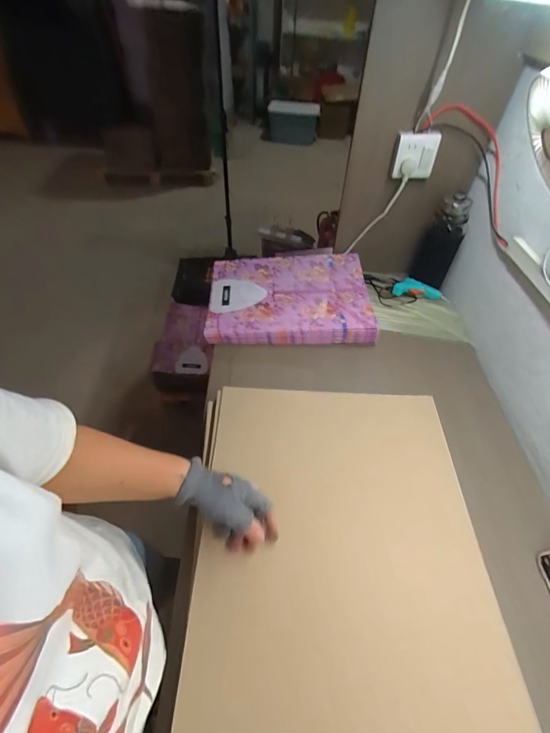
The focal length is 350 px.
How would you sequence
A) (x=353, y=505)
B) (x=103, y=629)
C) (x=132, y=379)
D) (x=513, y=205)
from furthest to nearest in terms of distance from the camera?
(x=132, y=379) → (x=513, y=205) → (x=353, y=505) → (x=103, y=629)

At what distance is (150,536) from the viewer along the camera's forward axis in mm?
757

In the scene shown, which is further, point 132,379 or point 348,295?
point 132,379

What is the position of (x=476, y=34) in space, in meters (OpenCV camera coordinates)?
(0.340, -0.560, 0.592)

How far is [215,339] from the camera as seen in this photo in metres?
0.812

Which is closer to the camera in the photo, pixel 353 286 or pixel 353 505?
pixel 353 505

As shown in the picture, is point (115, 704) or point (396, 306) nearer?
point (115, 704)

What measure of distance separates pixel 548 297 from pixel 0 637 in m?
0.780

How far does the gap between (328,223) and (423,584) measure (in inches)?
72.18

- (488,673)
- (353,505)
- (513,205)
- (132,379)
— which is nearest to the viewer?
(488,673)

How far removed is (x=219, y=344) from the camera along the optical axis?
2.678ft

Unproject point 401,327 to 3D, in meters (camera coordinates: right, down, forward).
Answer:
(0.316, -0.097, 0.877)

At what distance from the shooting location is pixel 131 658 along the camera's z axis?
29.9cm

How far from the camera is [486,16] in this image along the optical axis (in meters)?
0.573

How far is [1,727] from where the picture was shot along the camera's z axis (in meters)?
0.178

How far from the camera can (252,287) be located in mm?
909

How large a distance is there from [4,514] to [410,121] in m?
0.918

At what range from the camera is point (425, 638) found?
0.504 meters

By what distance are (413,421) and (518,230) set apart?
0.418 meters

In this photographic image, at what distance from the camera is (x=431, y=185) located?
81.0 cm

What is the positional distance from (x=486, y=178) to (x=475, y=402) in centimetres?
52.1

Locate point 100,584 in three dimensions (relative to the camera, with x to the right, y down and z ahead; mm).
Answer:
(-166, 207, 334)

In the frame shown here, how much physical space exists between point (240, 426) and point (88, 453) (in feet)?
0.984
